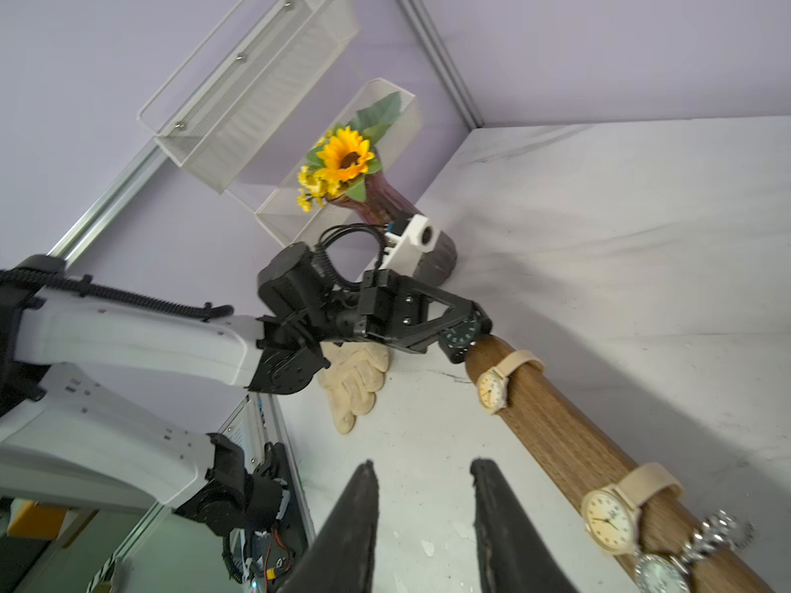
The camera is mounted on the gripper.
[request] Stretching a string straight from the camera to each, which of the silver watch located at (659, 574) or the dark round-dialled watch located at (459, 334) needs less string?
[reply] the silver watch
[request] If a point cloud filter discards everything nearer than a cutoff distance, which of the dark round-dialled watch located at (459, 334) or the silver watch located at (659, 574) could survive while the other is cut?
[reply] the dark round-dialled watch
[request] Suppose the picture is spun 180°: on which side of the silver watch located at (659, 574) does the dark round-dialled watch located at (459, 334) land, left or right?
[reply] right
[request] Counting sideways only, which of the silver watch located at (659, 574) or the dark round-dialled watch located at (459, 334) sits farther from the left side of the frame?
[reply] the silver watch
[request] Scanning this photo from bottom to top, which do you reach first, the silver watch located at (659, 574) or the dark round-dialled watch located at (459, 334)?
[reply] the silver watch
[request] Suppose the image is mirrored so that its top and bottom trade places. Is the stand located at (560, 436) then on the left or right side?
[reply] right
